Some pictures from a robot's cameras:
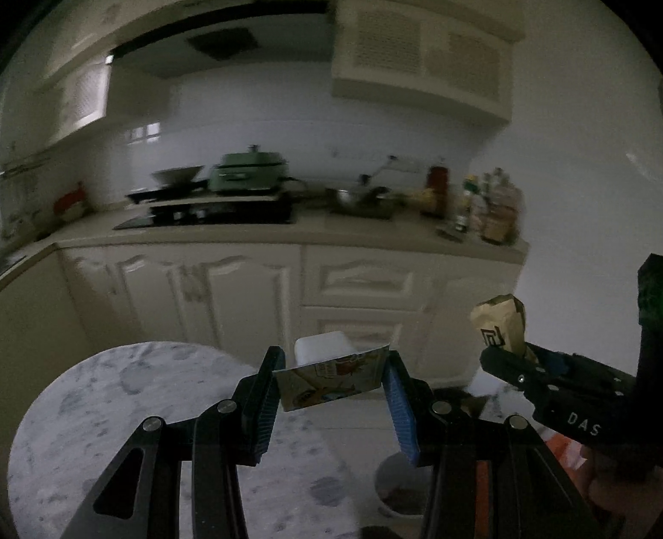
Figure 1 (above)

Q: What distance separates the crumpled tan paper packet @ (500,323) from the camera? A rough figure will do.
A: 15 cm
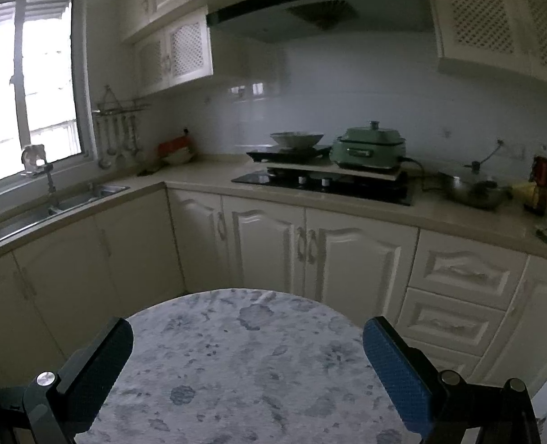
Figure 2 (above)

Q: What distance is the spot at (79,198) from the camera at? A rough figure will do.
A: 136 cm
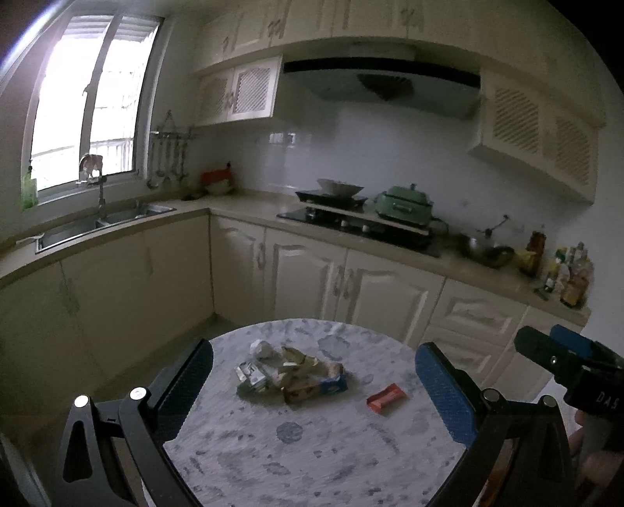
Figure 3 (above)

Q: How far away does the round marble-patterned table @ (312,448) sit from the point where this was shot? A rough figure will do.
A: 28 cm
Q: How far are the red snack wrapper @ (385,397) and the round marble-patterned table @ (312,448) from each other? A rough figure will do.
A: 16 cm
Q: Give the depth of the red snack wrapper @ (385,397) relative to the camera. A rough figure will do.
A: 37 cm
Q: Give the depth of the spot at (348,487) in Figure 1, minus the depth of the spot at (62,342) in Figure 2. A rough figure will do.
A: -75 cm
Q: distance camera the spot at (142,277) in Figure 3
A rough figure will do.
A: 103 cm
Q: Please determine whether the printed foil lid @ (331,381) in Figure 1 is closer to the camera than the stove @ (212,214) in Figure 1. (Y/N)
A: Y
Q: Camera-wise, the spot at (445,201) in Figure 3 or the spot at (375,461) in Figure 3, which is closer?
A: The spot at (375,461) in Figure 3
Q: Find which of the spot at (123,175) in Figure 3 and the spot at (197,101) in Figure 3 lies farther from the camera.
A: The spot at (197,101) in Figure 3
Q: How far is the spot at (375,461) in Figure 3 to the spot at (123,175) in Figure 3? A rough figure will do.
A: 193 cm
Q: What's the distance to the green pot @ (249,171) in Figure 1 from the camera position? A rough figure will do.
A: 82 cm
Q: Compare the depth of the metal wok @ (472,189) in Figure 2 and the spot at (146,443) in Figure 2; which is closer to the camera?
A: The spot at (146,443) in Figure 2
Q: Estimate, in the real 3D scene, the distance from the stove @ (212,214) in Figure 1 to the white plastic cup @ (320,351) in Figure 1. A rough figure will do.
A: 91 cm
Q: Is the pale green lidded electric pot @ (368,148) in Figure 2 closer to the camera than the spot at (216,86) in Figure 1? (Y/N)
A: Y
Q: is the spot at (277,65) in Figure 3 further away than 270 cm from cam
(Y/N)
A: N
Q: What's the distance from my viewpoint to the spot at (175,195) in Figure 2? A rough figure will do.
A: 138 cm
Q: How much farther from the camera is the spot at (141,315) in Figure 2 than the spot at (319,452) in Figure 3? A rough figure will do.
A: 25 cm
